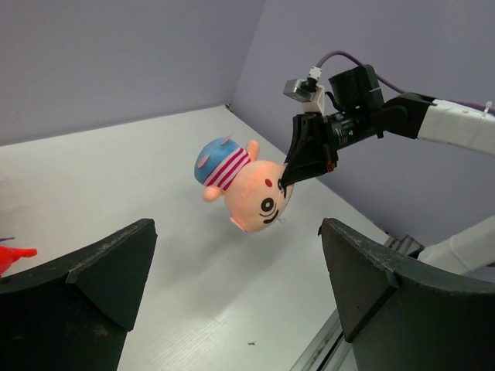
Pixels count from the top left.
Question: Horizontally speaking, is the plush toy at (230, 171) between the red toy at (9, 254) and the left edge of the image?
Answer: no

Question: Suppose both were swapped for identical balls at the same spots. Which ball would appear tinier, the red toy at (9, 254) or the plush toy at (230, 171)?
Answer: the plush toy

Question: Which way should a wrist camera swing, left or right, to re-center its view from the plush toy at (230, 171) to the red toy at (9, 254)?
Answer: left

Question: Would the red toy at (9, 254) need a longer hook than the plush toy at (230, 171) to pull it in to the camera?
Answer: no

Question: Cropping away the upper part of the picture bit by bit, which of the red toy at (9, 254) or the plush toy at (230, 171) is the last to remain?
Answer: the red toy

